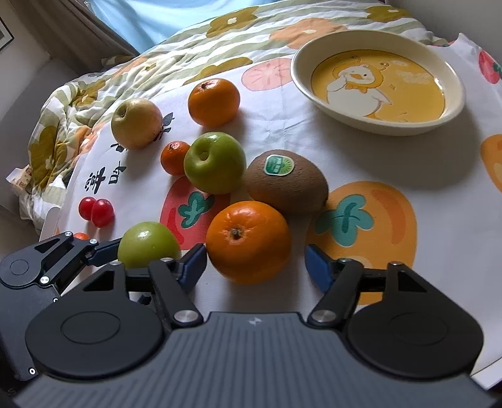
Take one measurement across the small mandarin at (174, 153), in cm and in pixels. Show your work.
Actual span: about 3.6 cm
Edges: (170, 175), (177, 141)
Span in pixels = sqrt((177 - 170)^2 + (175 - 141)^2) = 35 px
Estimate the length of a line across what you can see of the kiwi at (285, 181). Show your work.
Actual span: about 6.3 cm
Edges: (250, 163), (325, 202)
Span in pixels = sqrt((325 - 250)^2 + (202 - 163)^2) = 85 px
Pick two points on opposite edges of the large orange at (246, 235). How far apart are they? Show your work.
Actual span: about 5.3 cm
Edges: (235, 202), (262, 281)
Span in pixels = sqrt((262 - 235)^2 + (281 - 202)^2) = 83 px
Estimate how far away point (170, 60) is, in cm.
87.2
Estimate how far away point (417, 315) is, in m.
0.05
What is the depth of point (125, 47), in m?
1.24
